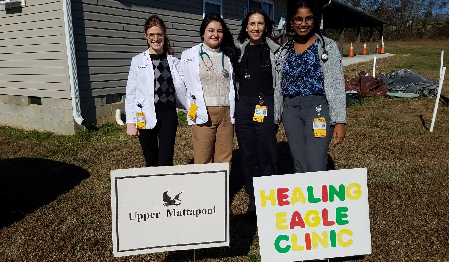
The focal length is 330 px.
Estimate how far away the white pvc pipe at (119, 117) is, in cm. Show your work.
Opposite edges: (117, 108), (121, 125)
Physical size ≈ 36.1 cm
Size in pixels = √((121 - 117)² + (125 - 108)²) = 17 px
Distance = focal length × physical size / size in pixels = 330 × 36.1 / 17 = 700.8 cm
